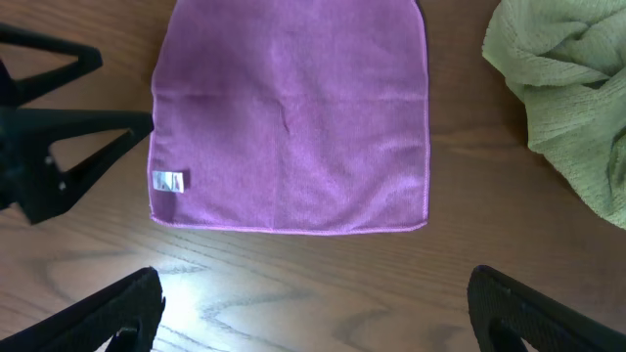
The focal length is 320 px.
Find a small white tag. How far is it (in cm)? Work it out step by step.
Pixel: (166, 180)
Edge pixels: (153, 181), (183, 181)
Span in pixels = 183 - 153 = 30 px
Physical span ≈ 3.3 cm
Distance from the camera = focal length * physical span / span in pixels = 320 * 3.3 / 30 = 35.2 cm
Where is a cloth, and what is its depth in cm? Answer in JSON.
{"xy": [290, 79], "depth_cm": 34.4}
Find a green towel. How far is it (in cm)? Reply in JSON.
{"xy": [555, 39], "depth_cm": 31.3}
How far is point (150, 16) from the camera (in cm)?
35.4
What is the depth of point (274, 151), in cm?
34.0
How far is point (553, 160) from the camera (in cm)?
32.4
